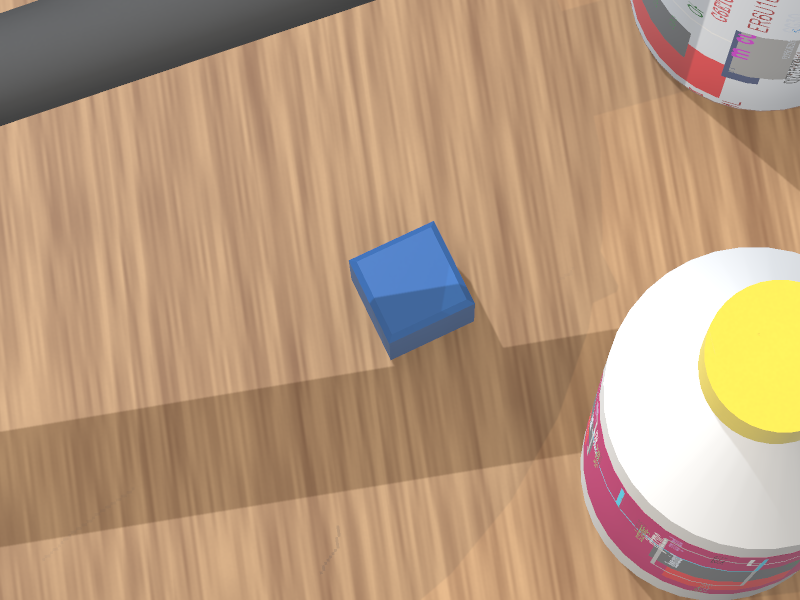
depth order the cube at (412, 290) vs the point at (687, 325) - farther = cube at (412, 290)
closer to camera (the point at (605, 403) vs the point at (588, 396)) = point at (605, 403)
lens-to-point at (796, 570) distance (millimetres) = 620
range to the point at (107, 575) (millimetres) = 642
